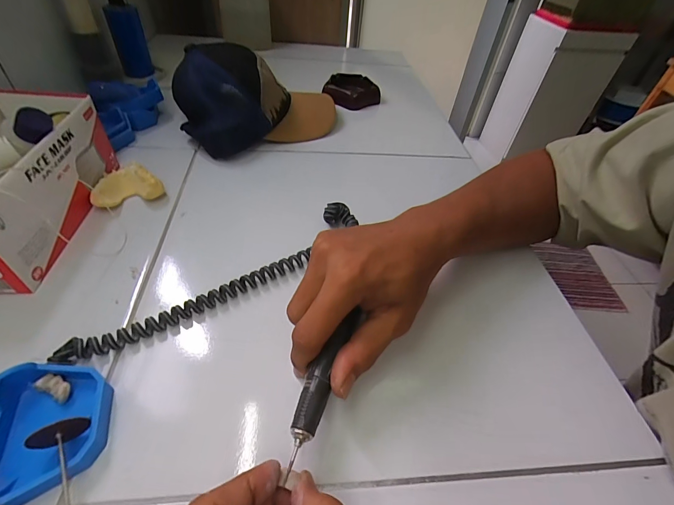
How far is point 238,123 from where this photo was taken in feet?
1.468

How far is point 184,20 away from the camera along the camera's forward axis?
2.834 feet

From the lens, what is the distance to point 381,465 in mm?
225

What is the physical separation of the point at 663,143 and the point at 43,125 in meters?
0.508

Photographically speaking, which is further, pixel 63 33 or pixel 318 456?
pixel 63 33

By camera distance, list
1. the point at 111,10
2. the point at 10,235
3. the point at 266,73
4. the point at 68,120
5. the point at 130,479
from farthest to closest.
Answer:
the point at 111,10
the point at 266,73
the point at 68,120
the point at 10,235
the point at 130,479

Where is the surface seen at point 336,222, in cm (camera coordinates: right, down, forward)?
(0.0, -3.3, 37.2)

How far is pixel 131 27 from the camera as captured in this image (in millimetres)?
563

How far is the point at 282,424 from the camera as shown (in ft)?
0.773

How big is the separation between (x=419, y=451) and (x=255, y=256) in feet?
1.616

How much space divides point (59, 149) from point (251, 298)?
22.9cm

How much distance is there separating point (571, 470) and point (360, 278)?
197 millimetres

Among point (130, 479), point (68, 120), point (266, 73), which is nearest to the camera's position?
point (130, 479)

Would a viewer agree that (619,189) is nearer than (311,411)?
No

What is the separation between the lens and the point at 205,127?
437 millimetres

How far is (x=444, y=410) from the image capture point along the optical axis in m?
0.251

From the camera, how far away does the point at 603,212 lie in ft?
0.975

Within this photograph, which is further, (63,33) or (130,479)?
(63,33)

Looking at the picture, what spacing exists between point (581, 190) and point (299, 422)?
31.1 centimetres

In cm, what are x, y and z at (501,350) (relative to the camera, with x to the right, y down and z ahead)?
(14.3, 8.6, 29.5)

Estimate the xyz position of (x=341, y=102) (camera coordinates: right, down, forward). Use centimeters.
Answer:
(0.7, -26.1, 58.8)

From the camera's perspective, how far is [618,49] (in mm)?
1793

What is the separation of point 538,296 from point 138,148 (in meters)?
0.529
